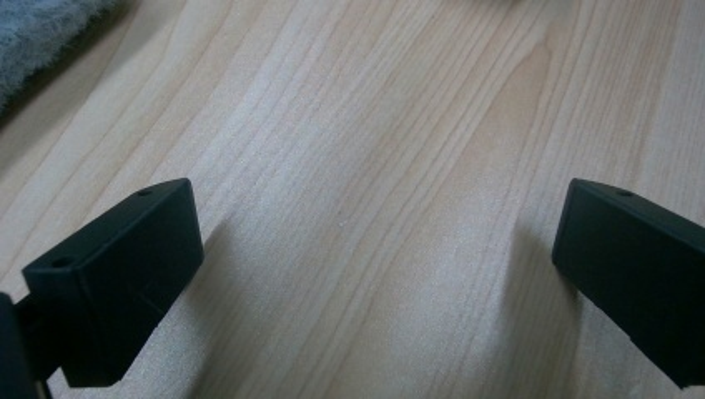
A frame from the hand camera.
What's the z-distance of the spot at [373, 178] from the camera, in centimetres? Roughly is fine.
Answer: 10 cm.
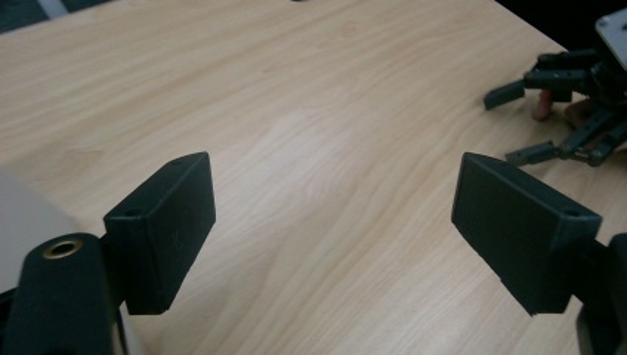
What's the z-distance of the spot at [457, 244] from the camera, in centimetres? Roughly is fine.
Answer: 28 cm.
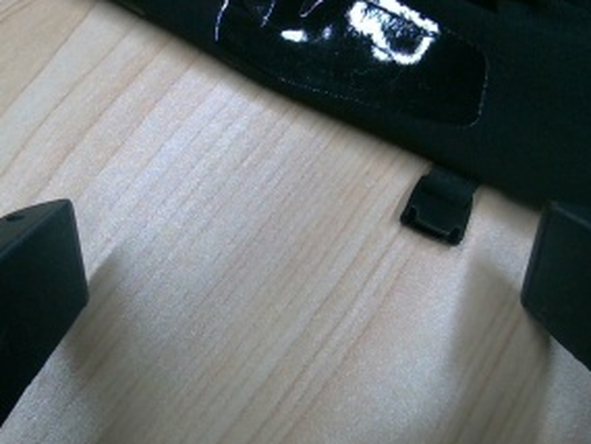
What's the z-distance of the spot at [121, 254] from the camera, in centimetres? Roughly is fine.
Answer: 10 cm.
